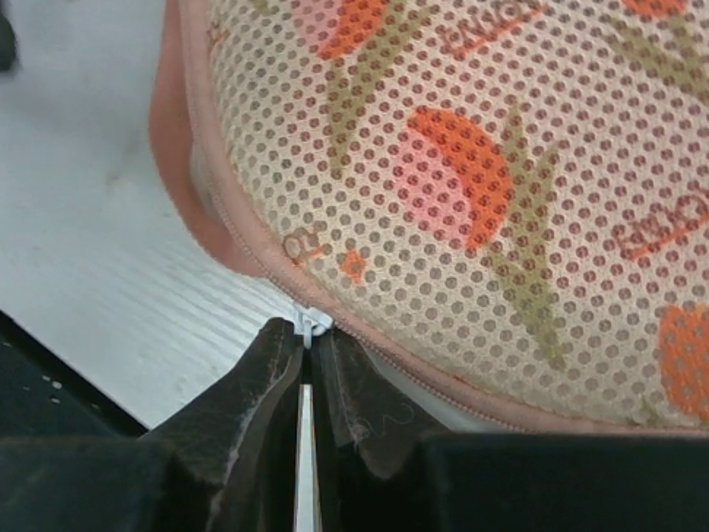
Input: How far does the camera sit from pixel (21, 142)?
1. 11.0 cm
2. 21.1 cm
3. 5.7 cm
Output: 2
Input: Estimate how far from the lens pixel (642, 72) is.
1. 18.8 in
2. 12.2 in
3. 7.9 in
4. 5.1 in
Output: 4
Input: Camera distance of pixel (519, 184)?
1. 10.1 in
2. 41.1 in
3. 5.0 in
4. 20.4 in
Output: 3
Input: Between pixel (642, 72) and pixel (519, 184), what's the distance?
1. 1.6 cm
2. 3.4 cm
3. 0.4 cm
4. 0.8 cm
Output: 2
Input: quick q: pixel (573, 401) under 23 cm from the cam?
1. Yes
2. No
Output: 1
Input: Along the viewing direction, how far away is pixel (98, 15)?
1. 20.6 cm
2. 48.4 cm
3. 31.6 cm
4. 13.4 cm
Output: 1
